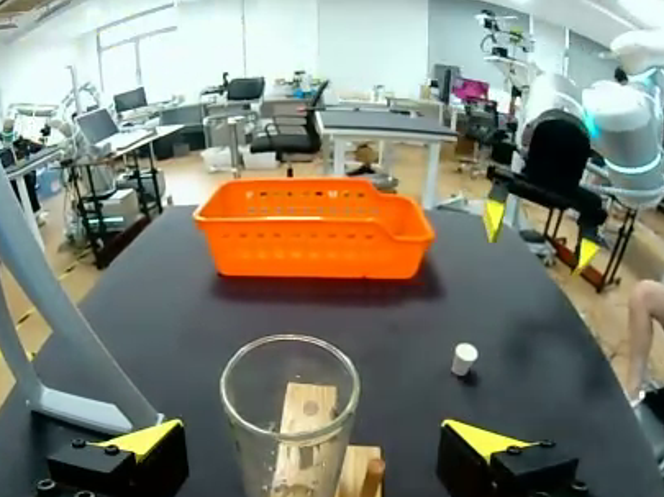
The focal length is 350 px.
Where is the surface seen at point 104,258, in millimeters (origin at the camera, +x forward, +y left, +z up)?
(1942, 1490, -16)

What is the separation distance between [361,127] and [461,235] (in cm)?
121.5

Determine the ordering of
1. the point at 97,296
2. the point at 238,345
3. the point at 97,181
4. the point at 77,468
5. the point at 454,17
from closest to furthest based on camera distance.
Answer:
the point at 77,468, the point at 238,345, the point at 97,296, the point at 97,181, the point at 454,17

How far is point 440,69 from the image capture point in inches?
178.98

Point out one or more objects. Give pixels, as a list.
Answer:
- clear test tube (289, 448)

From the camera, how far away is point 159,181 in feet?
8.80

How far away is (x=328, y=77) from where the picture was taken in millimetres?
4647

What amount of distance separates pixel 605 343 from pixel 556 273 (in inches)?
26.40

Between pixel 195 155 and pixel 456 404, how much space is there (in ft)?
16.22

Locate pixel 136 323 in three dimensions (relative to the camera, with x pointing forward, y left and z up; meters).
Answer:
(0.356, 0.229, -0.083)

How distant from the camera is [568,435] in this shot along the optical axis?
0.23m

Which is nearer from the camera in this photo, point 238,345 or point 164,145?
point 238,345

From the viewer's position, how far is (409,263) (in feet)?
1.40

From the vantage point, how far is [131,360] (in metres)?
0.31

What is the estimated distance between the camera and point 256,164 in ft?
11.80

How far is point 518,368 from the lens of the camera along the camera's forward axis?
313mm

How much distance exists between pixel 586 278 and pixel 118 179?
3.68 metres

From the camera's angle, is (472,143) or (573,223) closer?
(573,223)
